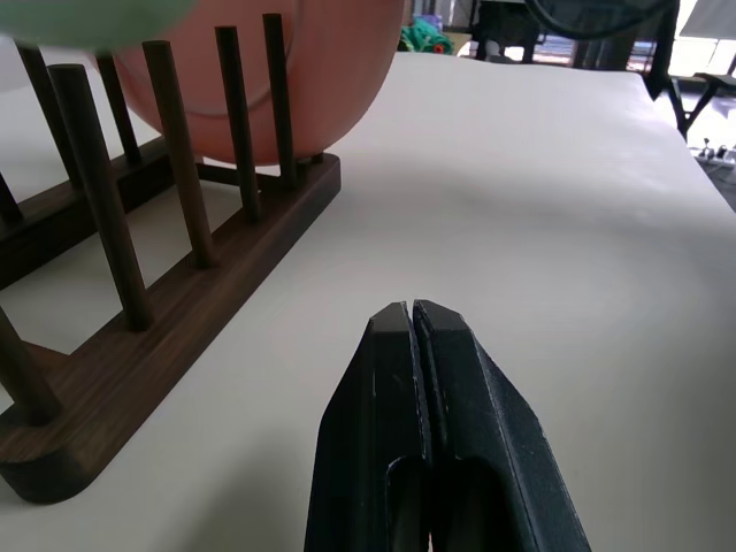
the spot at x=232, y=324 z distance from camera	181 millimeters
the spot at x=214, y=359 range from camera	166 millimeters
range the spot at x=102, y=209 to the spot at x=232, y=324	67 millimeters
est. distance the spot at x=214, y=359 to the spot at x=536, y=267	152 millimeters
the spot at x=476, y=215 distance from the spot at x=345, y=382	205 millimeters
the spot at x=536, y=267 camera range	220 millimeters
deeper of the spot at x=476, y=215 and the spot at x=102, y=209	the spot at x=476, y=215
